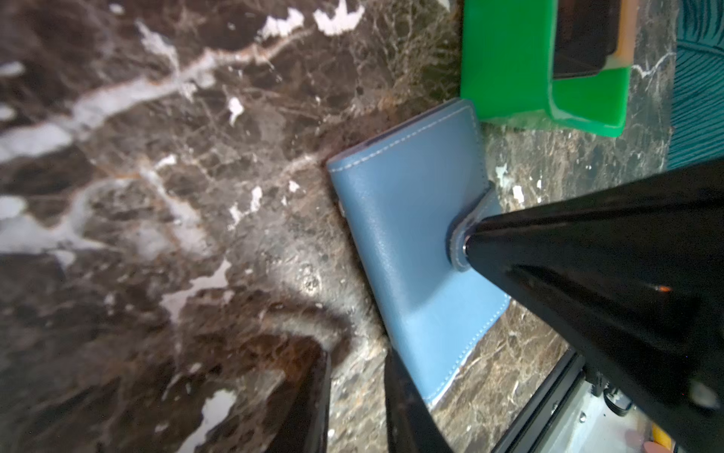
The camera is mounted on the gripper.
Query: At what distance from the camera does the spot at pixel (x=405, y=161) appear?
Result: 8.9 centimetres
Query: Report the depth value at the spot at pixel (x=630, y=25).
Result: 12.1 centimetres
Query: How far into the scene is the spot at pixel (x=238, y=191), counting from the camera?
Result: 7.7 centimetres
